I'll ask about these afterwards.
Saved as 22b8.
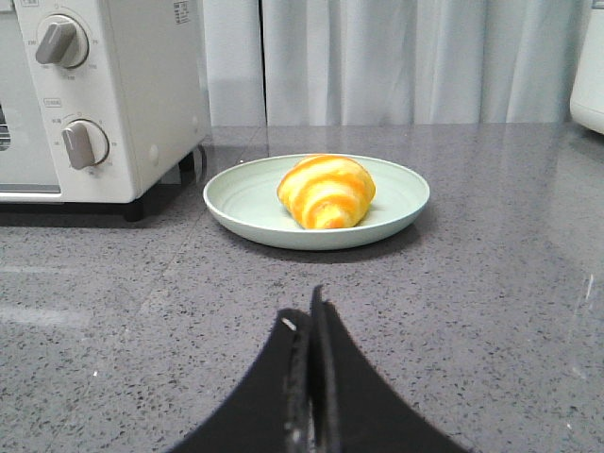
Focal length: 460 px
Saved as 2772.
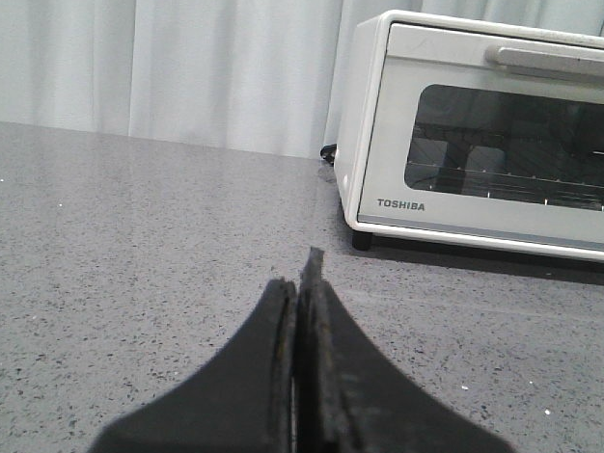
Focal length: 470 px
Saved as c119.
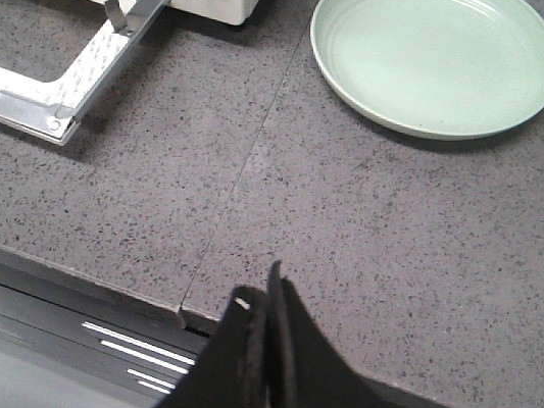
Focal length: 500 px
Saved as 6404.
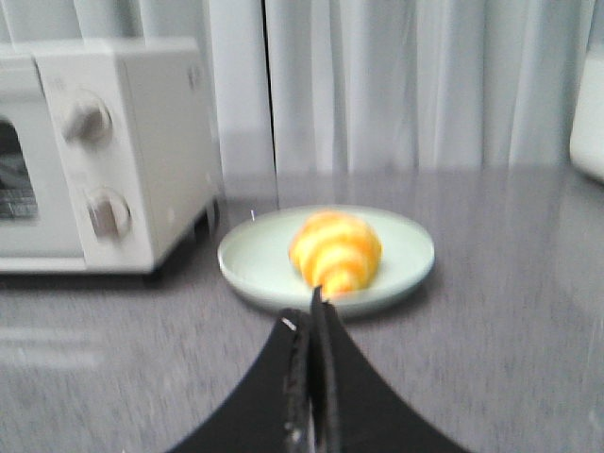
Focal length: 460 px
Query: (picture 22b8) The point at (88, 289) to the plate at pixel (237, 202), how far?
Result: Best guess: 0.159m.
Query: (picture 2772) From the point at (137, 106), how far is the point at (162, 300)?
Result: Estimated: 0.508m.
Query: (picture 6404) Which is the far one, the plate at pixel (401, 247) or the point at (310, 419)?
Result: The plate at pixel (401, 247), it's more distant.
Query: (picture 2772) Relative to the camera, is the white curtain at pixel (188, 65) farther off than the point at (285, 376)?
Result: yes
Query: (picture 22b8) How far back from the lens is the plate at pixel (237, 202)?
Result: It's about 0.436m away.
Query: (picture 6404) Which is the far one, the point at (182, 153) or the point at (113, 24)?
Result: It would be the point at (113, 24).
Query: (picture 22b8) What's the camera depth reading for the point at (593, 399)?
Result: 0.216m or so.
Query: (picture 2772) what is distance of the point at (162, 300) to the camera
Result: It's 0.319m away.
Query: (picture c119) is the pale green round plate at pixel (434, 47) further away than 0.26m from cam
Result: yes
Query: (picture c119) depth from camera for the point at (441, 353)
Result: I'd estimate 0.309m.
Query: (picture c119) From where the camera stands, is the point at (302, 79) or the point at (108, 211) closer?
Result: The point at (108, 211) is closest.
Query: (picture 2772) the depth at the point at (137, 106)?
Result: 0.737m, roughly.
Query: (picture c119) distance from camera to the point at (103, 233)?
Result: Approximately 0.337m.
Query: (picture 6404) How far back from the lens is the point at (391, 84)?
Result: Somewhere near 0.719m.
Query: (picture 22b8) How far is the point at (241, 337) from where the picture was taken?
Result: I'd estimate 0.264m.
